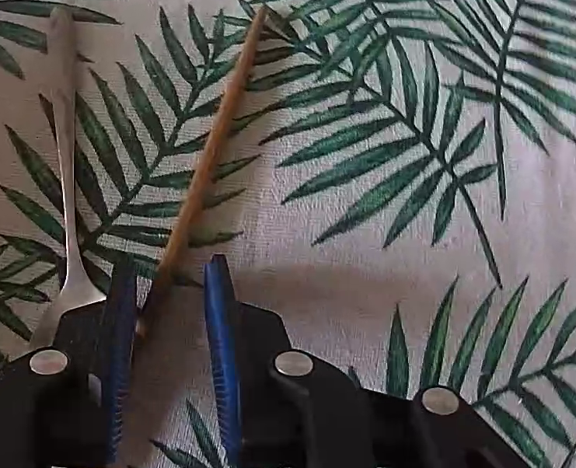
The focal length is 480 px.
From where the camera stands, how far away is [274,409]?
79 millimetres

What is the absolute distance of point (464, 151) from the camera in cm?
15.2

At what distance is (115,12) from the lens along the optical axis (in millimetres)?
151

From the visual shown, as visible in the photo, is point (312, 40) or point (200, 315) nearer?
point (200, 315)

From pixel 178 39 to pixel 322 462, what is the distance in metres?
0.14

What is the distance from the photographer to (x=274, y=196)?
0.14 m

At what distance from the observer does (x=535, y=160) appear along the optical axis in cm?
15.4

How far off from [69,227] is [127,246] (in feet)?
0.06

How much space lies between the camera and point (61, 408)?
7.0cm

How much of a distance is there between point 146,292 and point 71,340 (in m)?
0.04

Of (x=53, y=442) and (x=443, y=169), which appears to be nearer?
(x=53, y=442)

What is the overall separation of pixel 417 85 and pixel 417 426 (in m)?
0.12

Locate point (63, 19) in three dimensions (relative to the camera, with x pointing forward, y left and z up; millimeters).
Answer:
(147, 80, 77)

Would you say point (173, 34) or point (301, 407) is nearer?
point (301, 407)

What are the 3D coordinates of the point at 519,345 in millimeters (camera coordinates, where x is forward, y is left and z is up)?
(139, -76, -37)

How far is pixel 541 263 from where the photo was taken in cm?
14.6

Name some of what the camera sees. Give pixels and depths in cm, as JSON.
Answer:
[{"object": "leaf-print tabletop", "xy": [444, 34], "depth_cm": 16.3}, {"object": "desk", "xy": [406, 95], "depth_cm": 15.4}, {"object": "nearby steel spoon", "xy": [63, 173], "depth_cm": 13.5}, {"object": "thin wooden chopstick", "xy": [212, 145], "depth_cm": 14.0}]

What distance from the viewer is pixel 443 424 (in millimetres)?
76
